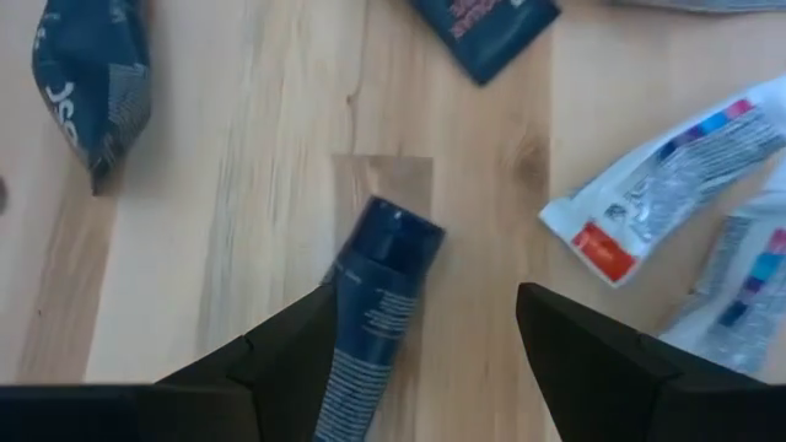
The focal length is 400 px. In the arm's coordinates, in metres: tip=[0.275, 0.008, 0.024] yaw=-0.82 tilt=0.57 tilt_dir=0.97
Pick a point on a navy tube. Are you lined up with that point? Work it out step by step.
Navy tube: pixel (375, 322)
Spot straight below the gripper: (438, 298)
Error right in the image ≈ -0.020 m
Error up in the image ≈ -0.008 m
Image right, in the arm's axes = (cos(yaw), sin(yaw)) = (cos(-0.82), sin(-0.82)) = (0.682, -0.731)
Image up, in the arm's axes = (-sin(yaw), cos(yaw)) = (0.731, 0.682)
Move = error right × image right + error up × image up = -0.020 × (0.682, -0.731) + (-0.008) × (0.731, 0.682) = (-0.019, 0.009) m
New position = tip + move = (0.275, 0.008) + (-0.019, 0.009) = (0.256, 0.017) m
Distance to move = √((-0.019)² + 0.009²) = 0.021 m
Lined up (within 0.02 m)? 0.021 ≥ 0.02, so no
